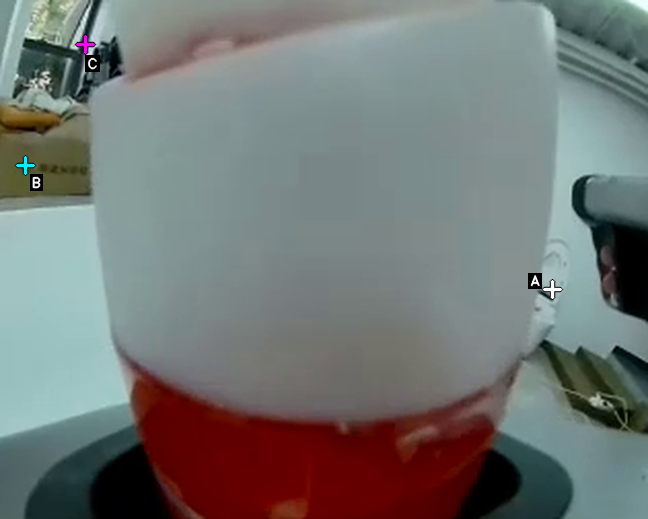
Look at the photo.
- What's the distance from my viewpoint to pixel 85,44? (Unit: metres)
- approximately 2.24 meters
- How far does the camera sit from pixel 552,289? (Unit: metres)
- approximately 2.49 meters
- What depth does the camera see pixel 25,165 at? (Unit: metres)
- approximately 1.44 meters
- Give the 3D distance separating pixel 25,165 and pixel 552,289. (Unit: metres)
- approximately 4.19 meters
